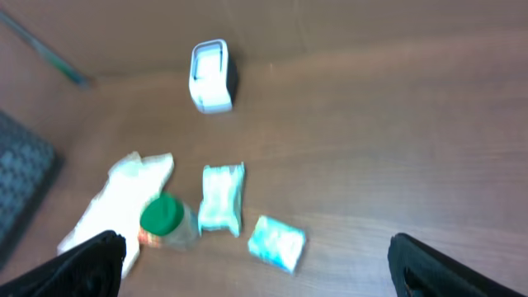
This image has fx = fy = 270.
Q: If the bottle at (169, 219) were picked up and set down at the packet at (277, 240), which way would it have moved across the image: left or right?
A: Right.
Q: Does the pale pouch at (220, 206) fall outside a 20 cm radius around the gripper's fingertips? Write 1 for yes and 0 for no.
A: 1
